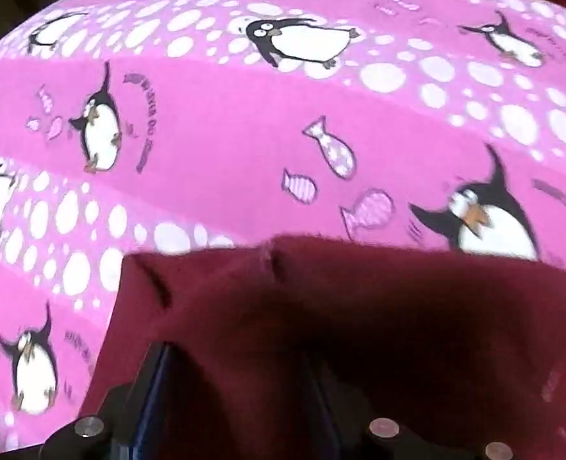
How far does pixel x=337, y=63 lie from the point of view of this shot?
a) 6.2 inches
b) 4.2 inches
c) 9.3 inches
a) 6.2 inches
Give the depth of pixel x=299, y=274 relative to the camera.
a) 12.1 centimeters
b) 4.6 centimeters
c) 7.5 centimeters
a) 12.1 centimeters
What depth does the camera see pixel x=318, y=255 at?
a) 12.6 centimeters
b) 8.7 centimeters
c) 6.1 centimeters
a) 12.6 centimeters
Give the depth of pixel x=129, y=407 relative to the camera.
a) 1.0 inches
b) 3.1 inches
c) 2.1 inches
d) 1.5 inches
b) 3.1 inches
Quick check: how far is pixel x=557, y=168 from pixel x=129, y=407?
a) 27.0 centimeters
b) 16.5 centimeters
b) 16.5 centimeters
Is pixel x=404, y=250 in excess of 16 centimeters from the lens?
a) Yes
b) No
b) No
